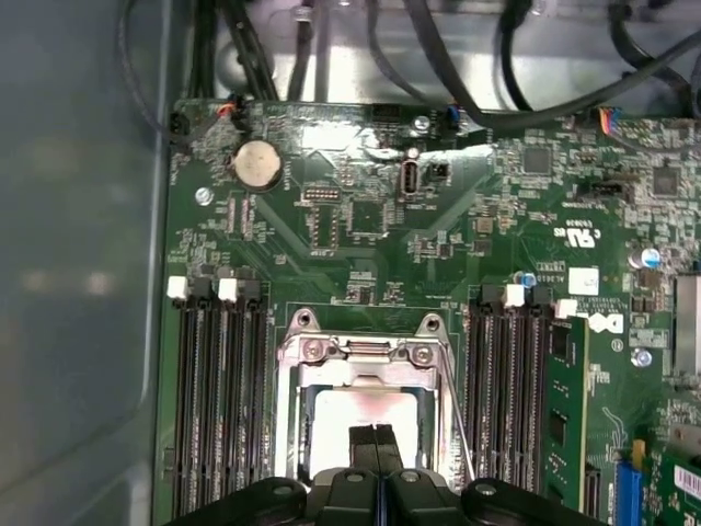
Give me the range from the camera to the coin battery at column 259, row 166. Measure in inches. Reply in plain English. Answer: 7.3 inches or so.
How much distance separates the camera from the green board at column 362, row 220? Measure in inches. Reply in plain English. Answer: The camera is 7.5 inches from the green board at column 362, row 220.
Is the camera closer to point column 36, row 361 than to point column 257, row 304? Return a boolean. Answer: true
What's the camera's distance to point column 424, row 320? Measure in inches. Reply in plain English. Answer: Looks like 7.4 inches.
How far is point column 42, row 308 from me, looking through this camera? Measure in inches. Reply in plain English. Answer: 4.7 inches from the camera.
